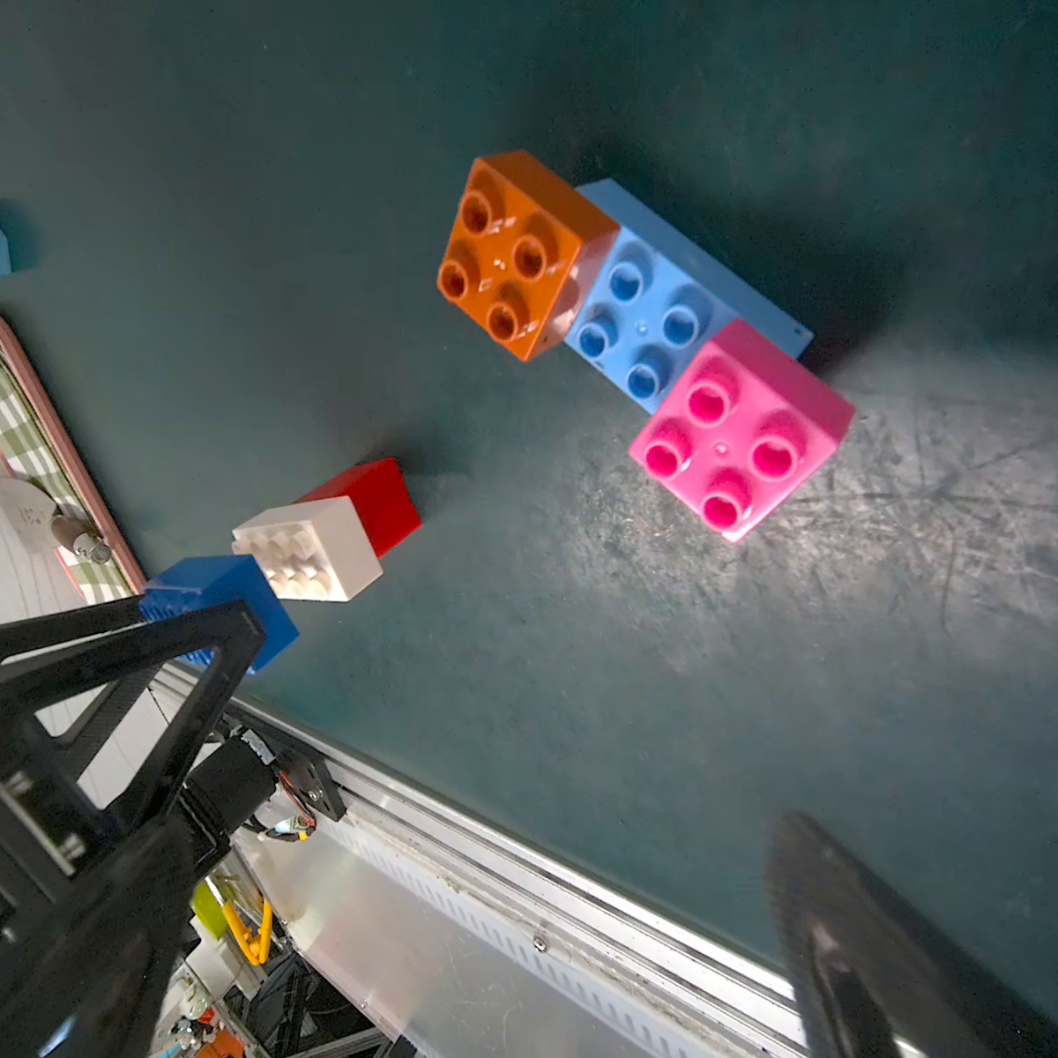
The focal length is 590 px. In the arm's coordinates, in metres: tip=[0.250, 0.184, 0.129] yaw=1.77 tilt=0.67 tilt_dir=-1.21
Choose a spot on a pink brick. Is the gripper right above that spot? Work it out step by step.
Pink brick: pixel (747, 428)
Spot straight below the gripper: (720, 519)
Gap right in the image ~ 0.009 m
Gap up in the image ~ 0.044 m
Image right, in the arm's axes = (cos(yaw), sin(yaw)) = (cos(1.77), sin(1.77)) = (-0.198, 0.980)
Image up, in the arm's axes = (-sin(yaw), cos(yaw)) = (-0.980, -0.198)
Move = gap right * image right + gap up * image up = 0.009 * (-0.198, 0.980) + 0.044 * (-0.980, -0.198) = (-0.045, 0.000) m
Target = tip + move = (0.250, 0.184) + (-0.045, 0.000) = (0.205, 0.184) m
Length of the move = sqrt((-0.045)**2 + 0.000**2) = 0.045 m
Lined up (within 0.02 m)? 0.045 >= 0.02, so no
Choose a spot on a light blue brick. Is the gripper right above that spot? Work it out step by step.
Light blue brick: pixel (665, 299)
Spot straight below the gripper: (720, 519)
Gap right in the image ~ -0.019 m
Gap up in the image ~ 0.061 m
Image right, in the arm's axes = (cos(yaw), sin(yaw)) = (cos(1.77), sin(1.77)) = (-0.198, 0.980)
Image up, in the arm's axes = (-sin(yaw), cos(yaw)) = (-0.980, -0.198)
Move = gap right * image right + gap up * image up = -0.019 * (-0.198, 0.980) + 0.061 * (-0.980, -0.198) = (-0.056, -0.031) m
Target = tip + move = (0.250, 0.184) + (-0.056, -0.031) = (0.194, 0.153) m
Length of the move = sqrt((-0.056)**2 + (-0.031)**2) = 0.064 m
Lined up (within 0.02 m)? 0.064 >= 0.02, so no
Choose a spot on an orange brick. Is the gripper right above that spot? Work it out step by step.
Orange brick: pixel (530, 236)
Spot straight below the gripper: (720, 519)
Gap right in the image ~ -0.042 m
Gap up in the image ~ 0.074 m
Image right, in the arm's axes = (cos(yaw), sin(yaw)) = (cos(1.77), sin(1.77)) = (-0.198, 0.980)
Image up, in the arm's axes = (-sin(yaw), cos(yaw)) = (-0.980, -0.198)
Move = gap right * image right + gap up * image up = -0.042 * (-0.198, 0.980) + 0.074 * (-0.980, -0.198) = (-0.064, -0.056) m
Target = tip + move = (0.250, 0.184) + (-0.064, -0.056) = (0.186, 0.128) m
Length of the move = sqrt((-0.064)**2 + (-0.056)**2) = 0.085 m
Lined up (within 0.02 m)? 0.085 >= 0.02, so no
